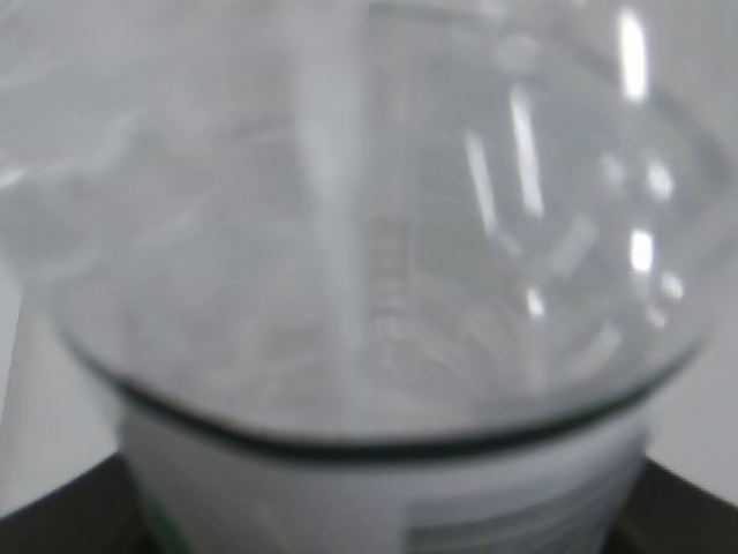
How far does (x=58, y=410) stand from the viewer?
0.405 meters

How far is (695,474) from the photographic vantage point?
32.7 centimetres

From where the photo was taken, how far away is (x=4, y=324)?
421 mm

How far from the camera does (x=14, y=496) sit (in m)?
0.385

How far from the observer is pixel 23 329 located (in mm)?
423

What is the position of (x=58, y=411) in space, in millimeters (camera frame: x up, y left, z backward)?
(-110, 222, -405)

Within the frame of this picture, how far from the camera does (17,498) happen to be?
389mm

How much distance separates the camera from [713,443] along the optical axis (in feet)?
1.089

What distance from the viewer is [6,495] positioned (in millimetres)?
387

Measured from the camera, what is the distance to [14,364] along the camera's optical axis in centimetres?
41.5
